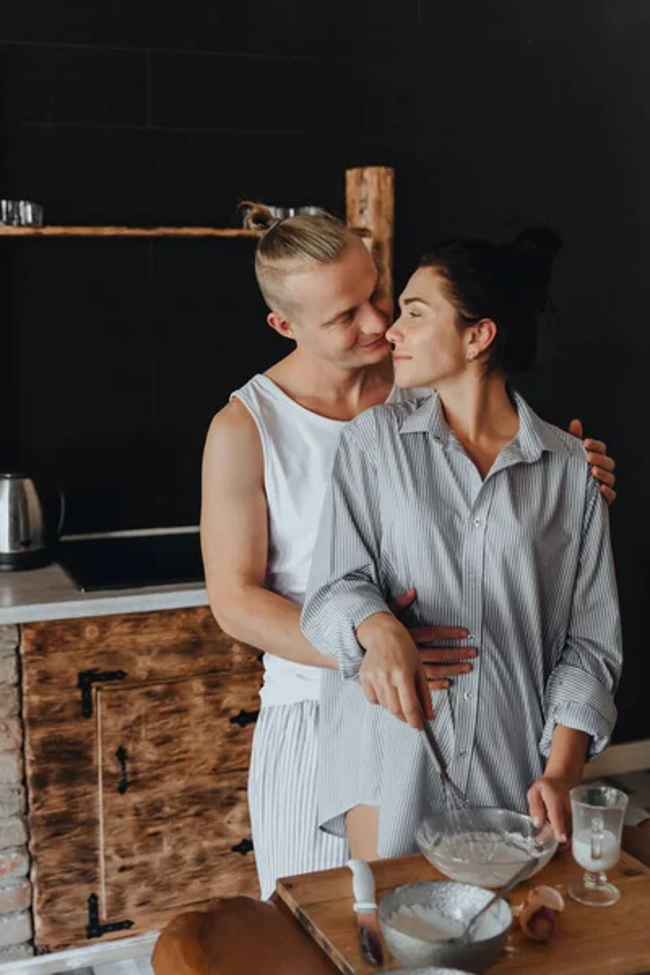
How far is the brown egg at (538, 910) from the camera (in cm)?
129.6
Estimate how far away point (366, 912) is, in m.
1.322
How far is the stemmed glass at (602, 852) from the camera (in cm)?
141.5
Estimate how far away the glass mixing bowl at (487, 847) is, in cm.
143.1
